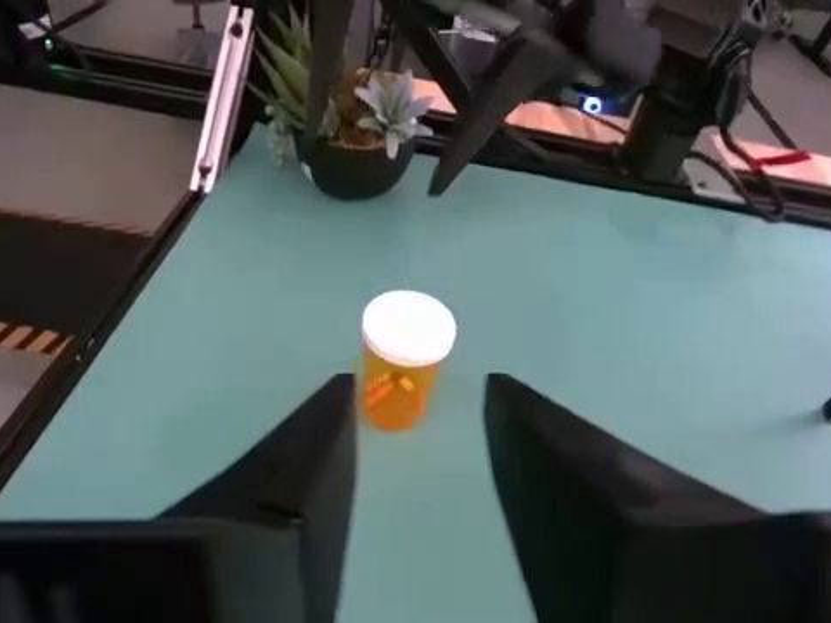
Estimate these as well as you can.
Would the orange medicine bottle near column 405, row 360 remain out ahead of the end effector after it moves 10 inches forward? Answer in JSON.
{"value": false}
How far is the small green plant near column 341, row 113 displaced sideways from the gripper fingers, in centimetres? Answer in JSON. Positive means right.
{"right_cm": -3.9}
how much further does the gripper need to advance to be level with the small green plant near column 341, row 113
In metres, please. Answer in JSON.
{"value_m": 0.324}
